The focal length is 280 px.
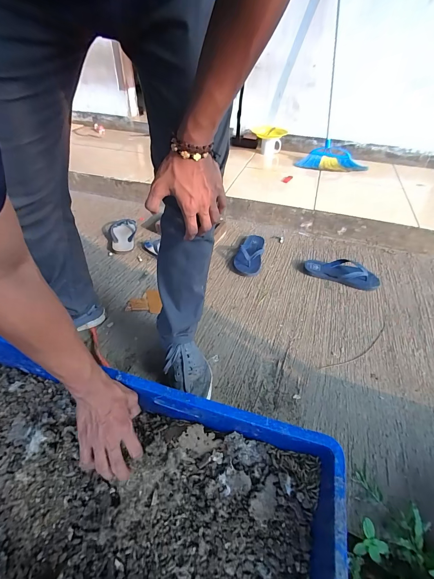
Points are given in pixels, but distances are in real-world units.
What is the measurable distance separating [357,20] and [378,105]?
40.6 cm

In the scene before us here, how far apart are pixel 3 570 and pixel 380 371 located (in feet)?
2.71

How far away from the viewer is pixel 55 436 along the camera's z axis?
0.51 m

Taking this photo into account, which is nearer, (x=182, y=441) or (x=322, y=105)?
(x=182, y=441)

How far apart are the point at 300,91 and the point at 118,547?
6.561 feet

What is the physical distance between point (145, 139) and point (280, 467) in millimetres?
2353

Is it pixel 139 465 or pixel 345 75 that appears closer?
pixel 139 465

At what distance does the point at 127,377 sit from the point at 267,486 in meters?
0.29

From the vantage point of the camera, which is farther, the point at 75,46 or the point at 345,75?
the point at 345,75

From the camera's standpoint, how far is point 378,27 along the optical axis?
1318 mm

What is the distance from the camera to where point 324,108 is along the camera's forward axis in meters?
1.51

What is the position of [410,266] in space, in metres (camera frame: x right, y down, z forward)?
(0.754, -0.088, 1.074)

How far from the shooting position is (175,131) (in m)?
0.40

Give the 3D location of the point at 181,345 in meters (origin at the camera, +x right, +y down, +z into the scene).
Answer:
(-0.086, 0.137, 0.669)

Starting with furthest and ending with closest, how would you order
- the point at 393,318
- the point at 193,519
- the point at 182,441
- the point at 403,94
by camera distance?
the point at 403,94
the point at 393,318
the point at 182,441
the point at 193,519

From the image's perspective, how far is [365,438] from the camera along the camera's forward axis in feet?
2.02

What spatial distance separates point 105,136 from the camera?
2.02 metres

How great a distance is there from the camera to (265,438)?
0.47 meters

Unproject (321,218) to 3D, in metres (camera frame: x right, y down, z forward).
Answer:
(0.448, -0.307, 1.182)

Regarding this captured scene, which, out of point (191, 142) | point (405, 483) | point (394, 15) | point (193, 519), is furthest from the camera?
point (394, 15)

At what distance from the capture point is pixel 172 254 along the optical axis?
0.57 metres

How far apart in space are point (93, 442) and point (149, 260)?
0.73 m

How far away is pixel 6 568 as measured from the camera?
0.39 m
